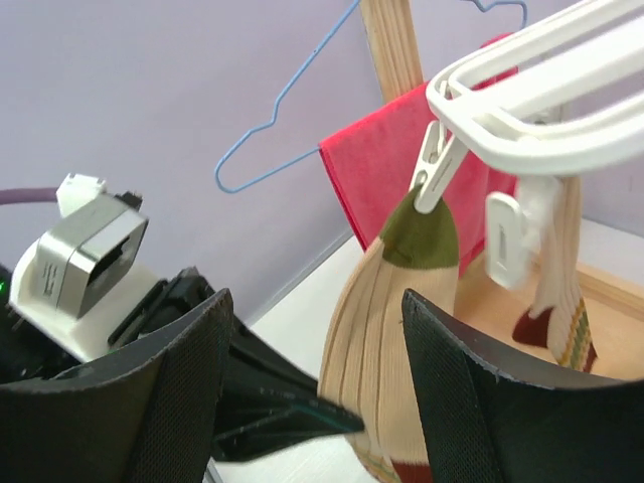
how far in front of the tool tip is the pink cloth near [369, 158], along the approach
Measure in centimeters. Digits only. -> 25.7
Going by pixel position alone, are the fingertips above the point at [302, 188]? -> no
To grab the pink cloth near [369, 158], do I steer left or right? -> right
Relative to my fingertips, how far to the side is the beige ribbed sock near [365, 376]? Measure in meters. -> 0.026 to the right
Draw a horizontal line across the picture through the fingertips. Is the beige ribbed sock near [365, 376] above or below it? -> below
